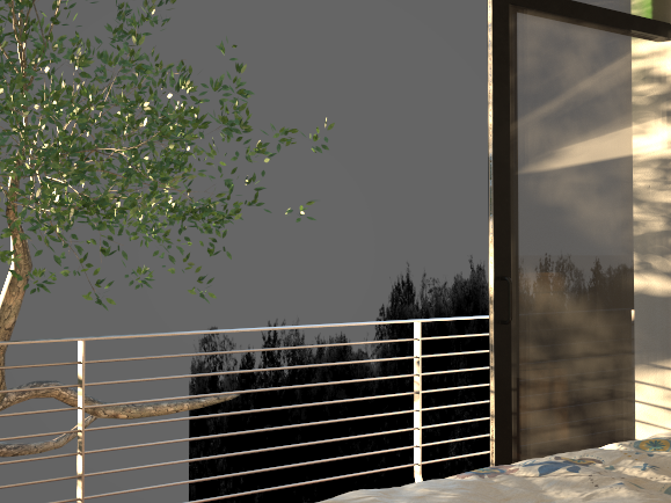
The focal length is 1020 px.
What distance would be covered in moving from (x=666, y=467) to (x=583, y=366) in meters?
1.59

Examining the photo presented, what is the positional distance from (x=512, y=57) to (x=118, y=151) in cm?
401

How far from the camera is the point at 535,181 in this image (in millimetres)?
3745

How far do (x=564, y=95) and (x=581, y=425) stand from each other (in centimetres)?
126

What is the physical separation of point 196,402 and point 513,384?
815 cm

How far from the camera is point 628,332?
407 cm

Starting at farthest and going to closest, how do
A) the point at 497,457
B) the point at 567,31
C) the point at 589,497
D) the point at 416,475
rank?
the point at 416,475, the point at 567,31, the point at 497,457, the point at 589,497

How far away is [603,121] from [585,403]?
1.10 m

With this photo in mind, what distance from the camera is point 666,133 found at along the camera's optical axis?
4.23 meters

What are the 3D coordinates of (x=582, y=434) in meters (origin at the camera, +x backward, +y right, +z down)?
(-3.89, 0.94, 0.69)

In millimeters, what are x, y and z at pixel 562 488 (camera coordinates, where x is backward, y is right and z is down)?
(-2121, 470, 490)

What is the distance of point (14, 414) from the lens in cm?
367

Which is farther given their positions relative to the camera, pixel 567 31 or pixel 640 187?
pixel 640 187

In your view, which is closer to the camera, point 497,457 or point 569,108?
point 497,457

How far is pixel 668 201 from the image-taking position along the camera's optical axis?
423 cm

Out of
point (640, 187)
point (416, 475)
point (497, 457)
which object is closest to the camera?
point (497, 457)

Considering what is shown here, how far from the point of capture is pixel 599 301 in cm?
396

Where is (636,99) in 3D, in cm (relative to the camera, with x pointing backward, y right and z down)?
(-411, 123, -62)

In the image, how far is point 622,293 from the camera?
4.05 meters

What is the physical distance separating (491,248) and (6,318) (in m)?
6.09

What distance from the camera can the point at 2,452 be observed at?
1309cm

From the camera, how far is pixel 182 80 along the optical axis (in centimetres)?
708

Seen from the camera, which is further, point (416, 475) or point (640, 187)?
point (416, 475)
